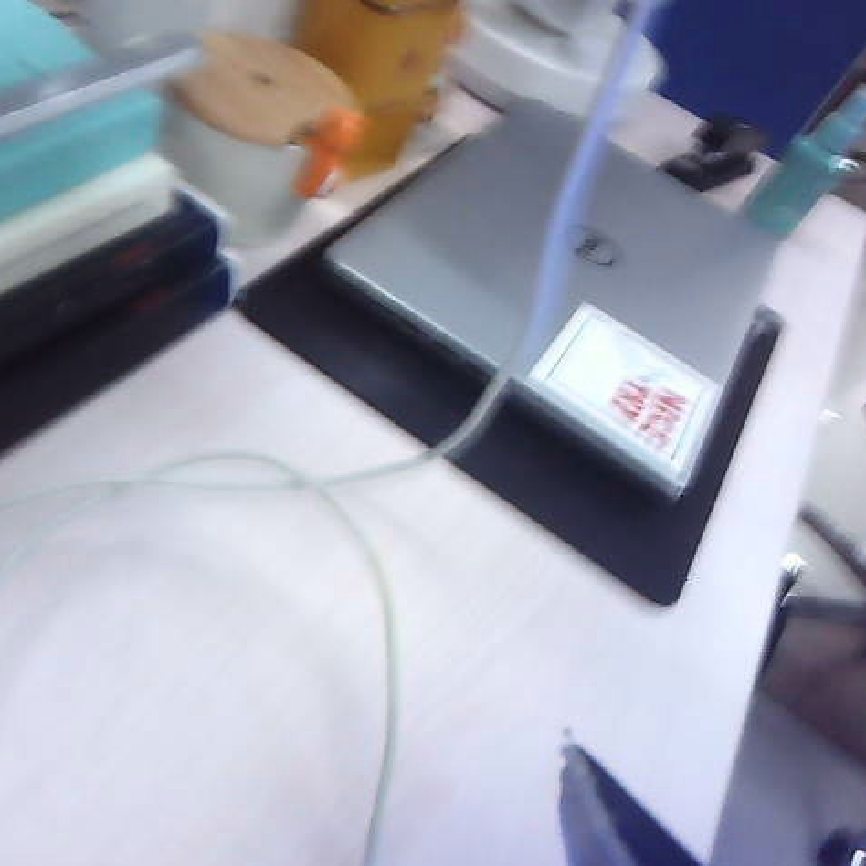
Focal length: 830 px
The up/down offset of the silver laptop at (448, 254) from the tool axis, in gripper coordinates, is 6.5 cm down.
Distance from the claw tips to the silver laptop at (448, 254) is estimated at 44.0 cm.
